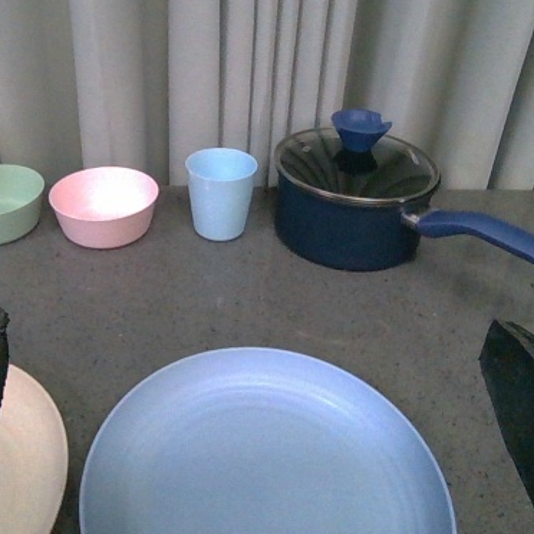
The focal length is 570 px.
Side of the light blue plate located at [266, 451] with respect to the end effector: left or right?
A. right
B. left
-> A.
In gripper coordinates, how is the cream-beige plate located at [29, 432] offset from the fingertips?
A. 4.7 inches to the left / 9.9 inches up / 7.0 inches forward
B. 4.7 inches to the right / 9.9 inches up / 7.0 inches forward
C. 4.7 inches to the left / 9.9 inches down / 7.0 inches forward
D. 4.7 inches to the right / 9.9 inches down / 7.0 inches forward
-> C.
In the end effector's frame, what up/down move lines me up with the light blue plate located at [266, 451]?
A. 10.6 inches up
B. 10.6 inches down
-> B.
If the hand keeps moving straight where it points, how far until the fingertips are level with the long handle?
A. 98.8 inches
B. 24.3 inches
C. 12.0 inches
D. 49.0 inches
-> C.
